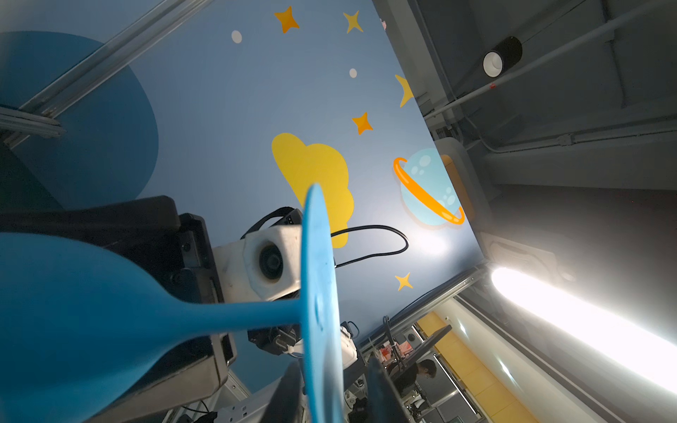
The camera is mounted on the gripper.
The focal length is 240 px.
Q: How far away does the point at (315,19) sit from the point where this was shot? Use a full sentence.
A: In this image, the depth of the point at (315,19) is roughly 60.6 centimetres.
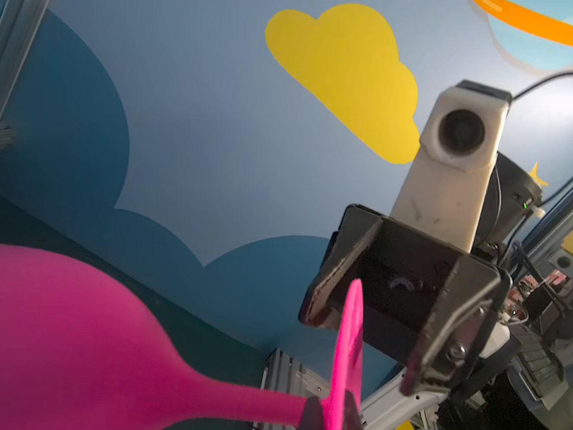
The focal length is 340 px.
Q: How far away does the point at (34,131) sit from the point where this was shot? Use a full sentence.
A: In this image, the depth of the point at (34,131) is roughly 71.0 centimetres.
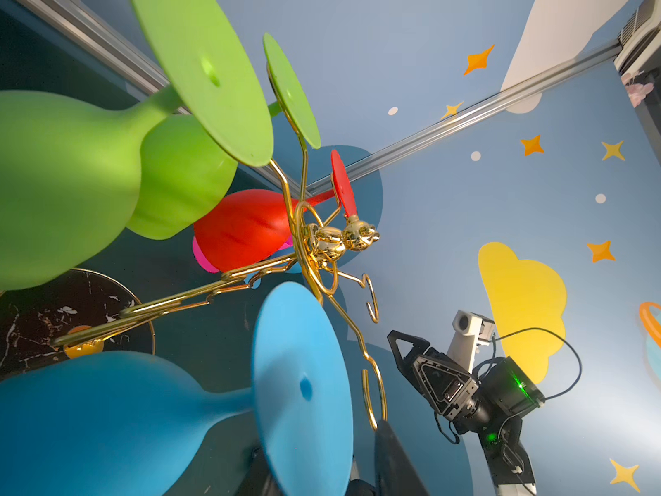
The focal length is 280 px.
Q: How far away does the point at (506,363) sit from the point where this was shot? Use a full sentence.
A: In this image, the depth of the point at (506,363) is roughly 41.9 centimetres.
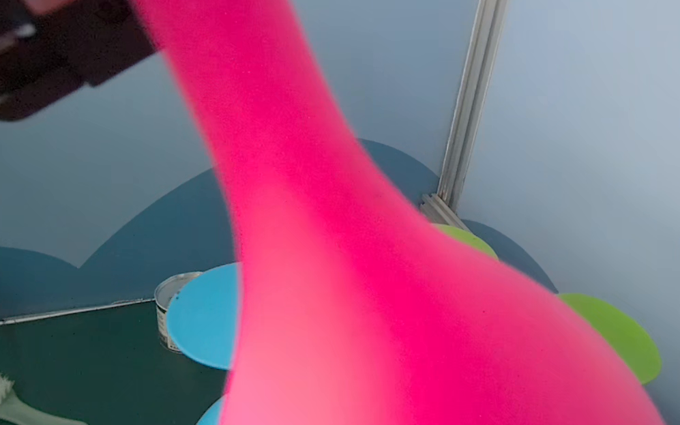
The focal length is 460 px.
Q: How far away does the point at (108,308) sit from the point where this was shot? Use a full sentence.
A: In this image, the depth of the point at (108,308) is roughly 70.3 centimetres.
